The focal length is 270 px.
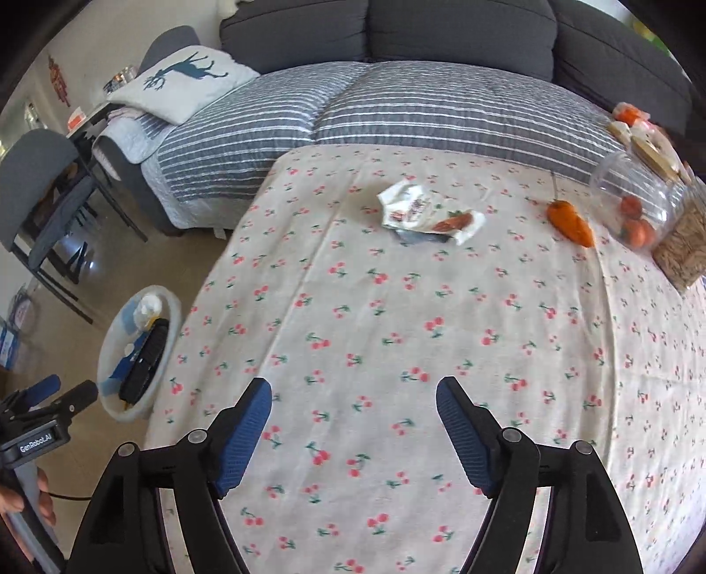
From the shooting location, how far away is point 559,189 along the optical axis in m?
0.255

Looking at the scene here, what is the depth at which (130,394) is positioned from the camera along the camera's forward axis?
21.9cm

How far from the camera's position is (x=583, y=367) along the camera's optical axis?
16.2cm

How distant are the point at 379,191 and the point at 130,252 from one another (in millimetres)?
1199

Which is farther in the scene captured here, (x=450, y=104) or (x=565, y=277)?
(x=450, y=104)

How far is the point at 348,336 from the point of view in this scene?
21.0cm

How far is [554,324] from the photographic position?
7.34 inches

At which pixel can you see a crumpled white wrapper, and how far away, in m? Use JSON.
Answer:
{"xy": [419, 211], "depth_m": 0.253}

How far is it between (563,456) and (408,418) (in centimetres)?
12.3

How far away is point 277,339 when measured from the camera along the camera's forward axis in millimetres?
216

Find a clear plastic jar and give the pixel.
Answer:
(636,208)

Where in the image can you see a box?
(681, 247)

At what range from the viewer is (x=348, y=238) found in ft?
0.844

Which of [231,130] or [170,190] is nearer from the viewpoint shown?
[231,130]

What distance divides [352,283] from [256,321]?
0.091m

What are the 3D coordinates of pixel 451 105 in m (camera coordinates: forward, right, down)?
(0.307, 0.146, -0.312)

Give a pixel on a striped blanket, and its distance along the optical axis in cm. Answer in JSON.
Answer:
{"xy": [397, 110], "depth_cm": 33.0}

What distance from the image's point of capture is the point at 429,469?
0.507ft

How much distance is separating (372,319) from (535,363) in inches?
5.39

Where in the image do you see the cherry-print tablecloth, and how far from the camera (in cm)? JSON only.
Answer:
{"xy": [397, 317], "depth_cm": 21.2}

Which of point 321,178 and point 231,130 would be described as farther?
point 231,130

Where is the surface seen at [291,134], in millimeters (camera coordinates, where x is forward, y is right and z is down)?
(380, -107, -297)

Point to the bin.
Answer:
(108, 353)
